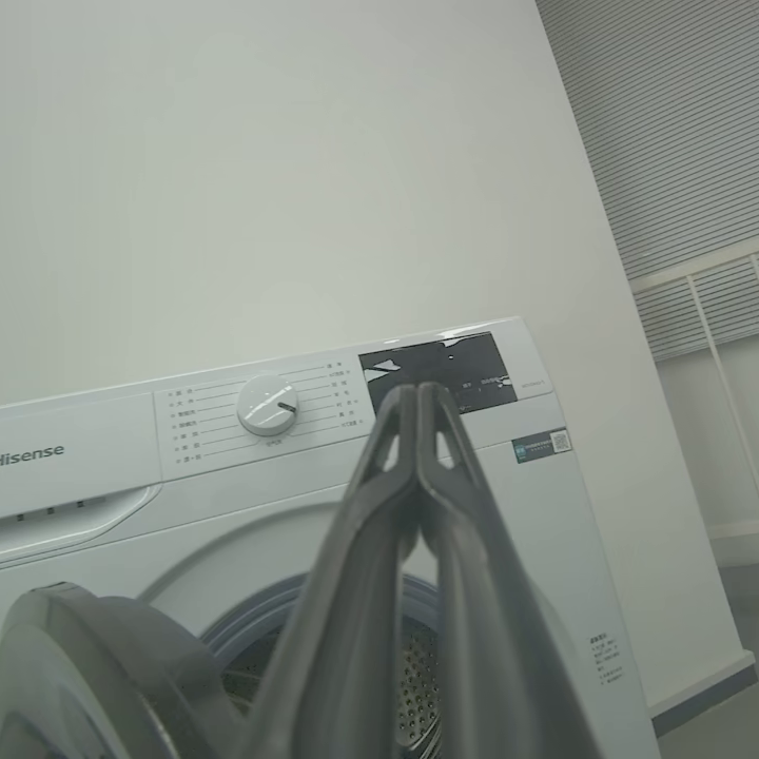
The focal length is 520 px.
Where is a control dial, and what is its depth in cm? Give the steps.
Position in the image: (266, 406)
Edge pixels: (235, 406), (297, 406)
Span in pixels = 297 - 235 = 62 px
Actual span ≈ 5.6 cm
Depth = focal length * actual span / span in pixels = 520 * 5.6 / 62 = 47.0 cm
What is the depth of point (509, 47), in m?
1.378
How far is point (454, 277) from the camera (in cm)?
122.1
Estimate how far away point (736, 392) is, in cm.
162.4
